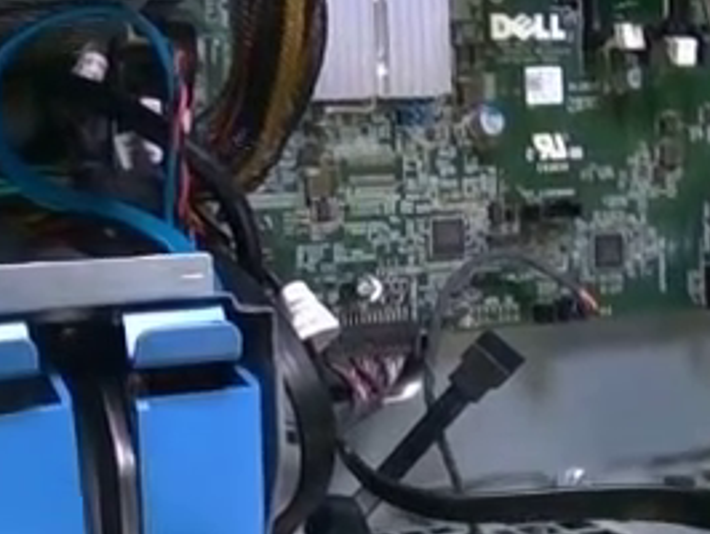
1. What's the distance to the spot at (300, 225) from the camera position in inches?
12.3in
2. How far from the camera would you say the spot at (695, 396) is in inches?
15.4in
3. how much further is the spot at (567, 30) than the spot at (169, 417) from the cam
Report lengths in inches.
7.5in
